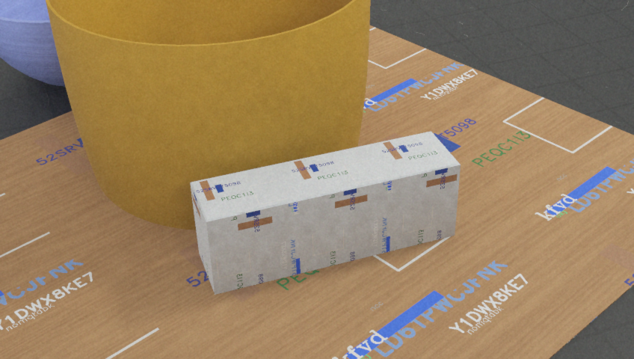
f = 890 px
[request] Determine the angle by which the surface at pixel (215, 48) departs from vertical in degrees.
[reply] 1 deg
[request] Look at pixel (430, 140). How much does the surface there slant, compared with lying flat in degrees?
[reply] 0 deg
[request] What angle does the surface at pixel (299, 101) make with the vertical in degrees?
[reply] 2 deg
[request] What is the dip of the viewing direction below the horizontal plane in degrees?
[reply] 35 deg
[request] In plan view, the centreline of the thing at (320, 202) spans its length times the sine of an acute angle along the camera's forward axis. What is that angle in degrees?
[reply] 19 deg
